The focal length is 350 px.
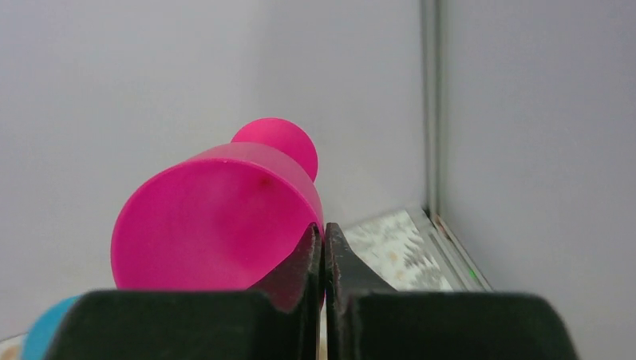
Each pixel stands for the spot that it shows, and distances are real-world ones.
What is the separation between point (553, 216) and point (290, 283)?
16.23 inches

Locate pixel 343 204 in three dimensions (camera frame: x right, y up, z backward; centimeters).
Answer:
(5.2, -5.1, -70.4)

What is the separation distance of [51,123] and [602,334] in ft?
2.404

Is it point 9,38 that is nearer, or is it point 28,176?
point 9,38

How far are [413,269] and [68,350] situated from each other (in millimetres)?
650

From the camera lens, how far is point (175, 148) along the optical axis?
0.546 metres

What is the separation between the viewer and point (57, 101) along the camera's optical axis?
467mm

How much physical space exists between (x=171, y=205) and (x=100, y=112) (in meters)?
0.433

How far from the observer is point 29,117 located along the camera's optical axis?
471 millimetres

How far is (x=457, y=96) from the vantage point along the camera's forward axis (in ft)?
1.691

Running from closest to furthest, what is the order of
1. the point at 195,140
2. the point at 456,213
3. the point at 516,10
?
the point at 516,10 → the point at 195,140 → the point at 456,213

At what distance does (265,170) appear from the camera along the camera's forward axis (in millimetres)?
123

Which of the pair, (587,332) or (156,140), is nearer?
(587,332)

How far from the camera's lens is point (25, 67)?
435mm

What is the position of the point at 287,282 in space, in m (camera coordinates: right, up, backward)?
(-0.007, -0.025, -0.083)

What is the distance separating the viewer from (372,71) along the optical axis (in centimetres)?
53.8

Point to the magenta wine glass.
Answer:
(207, 224)

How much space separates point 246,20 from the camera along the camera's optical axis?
457mm
